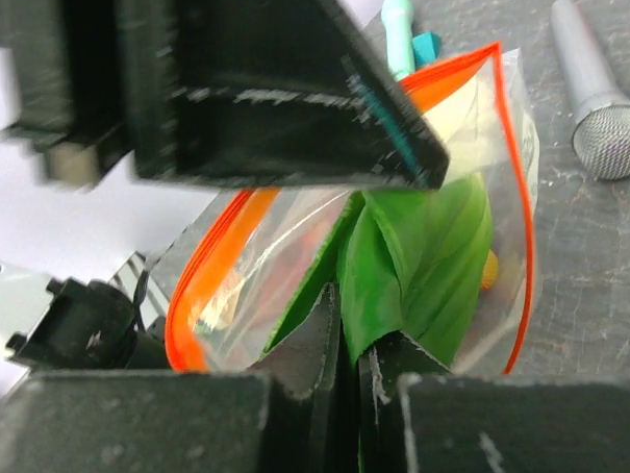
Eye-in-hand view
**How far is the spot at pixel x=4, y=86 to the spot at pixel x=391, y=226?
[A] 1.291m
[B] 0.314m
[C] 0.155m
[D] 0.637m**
[D] 0.637m

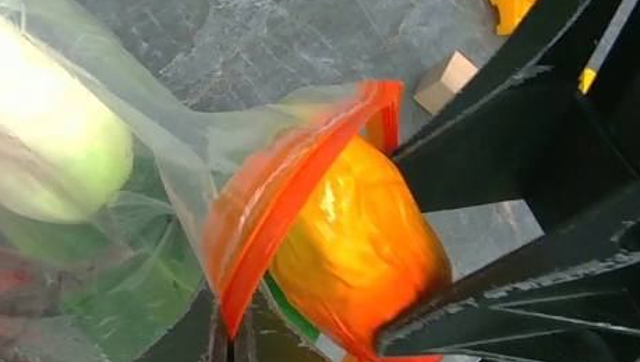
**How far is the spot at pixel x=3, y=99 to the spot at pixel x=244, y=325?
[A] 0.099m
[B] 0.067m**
[A] 0.099m

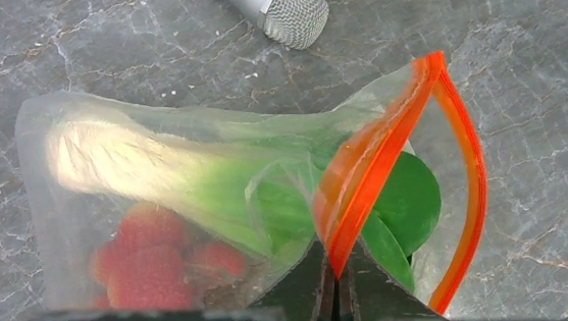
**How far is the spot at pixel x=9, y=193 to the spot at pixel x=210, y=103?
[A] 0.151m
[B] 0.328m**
[A] 0.151m

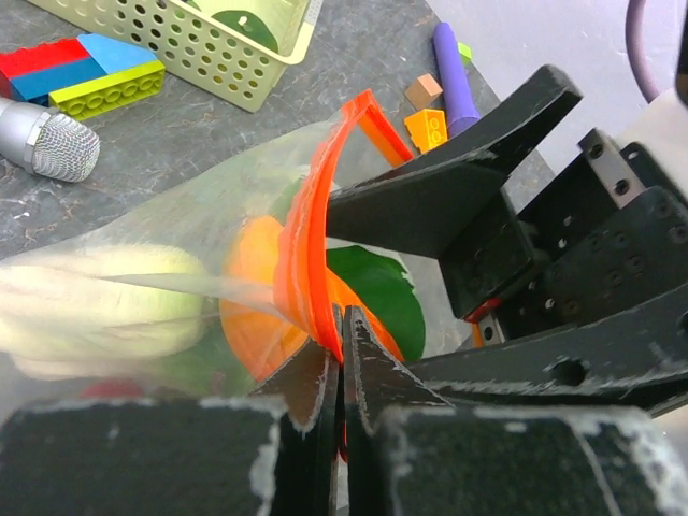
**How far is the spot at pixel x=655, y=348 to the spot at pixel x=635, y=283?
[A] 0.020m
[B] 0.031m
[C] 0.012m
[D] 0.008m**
[B] 0.031m

